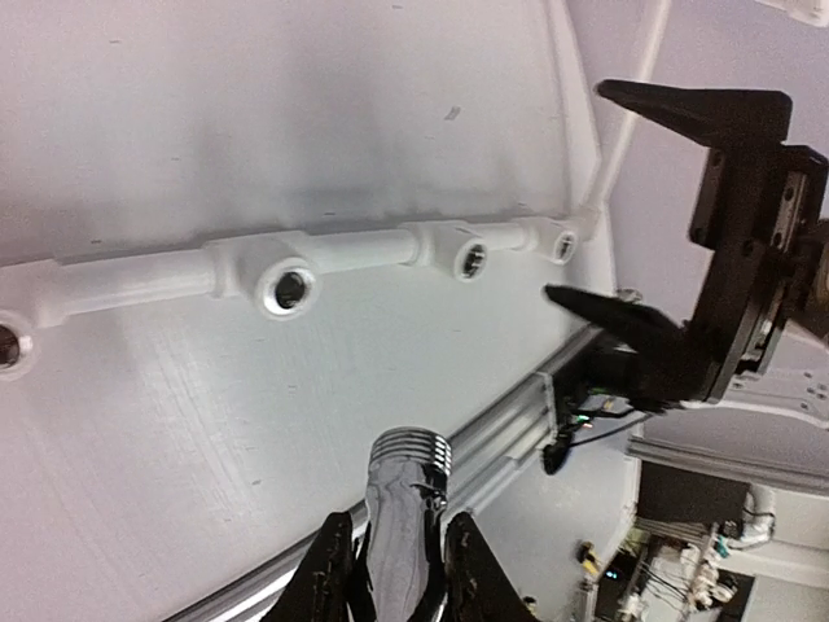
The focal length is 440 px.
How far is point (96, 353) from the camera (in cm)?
20.5
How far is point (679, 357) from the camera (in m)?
0.15
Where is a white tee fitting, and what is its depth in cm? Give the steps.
Position in the image: (450, 246)
Opposite edges: (416, 253), (487, 250)
Size in the image = √((487 - 416)² + (253 - 250)²) = 71 px
Real size ≈ 5.4 cm
Distance from the camera = focal length × real size / size in the image = 440 × 5.4 / 71 = 33.5 cm
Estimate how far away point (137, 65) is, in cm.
20.4
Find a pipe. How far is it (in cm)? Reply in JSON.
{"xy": [409, 463], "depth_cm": 9.3}
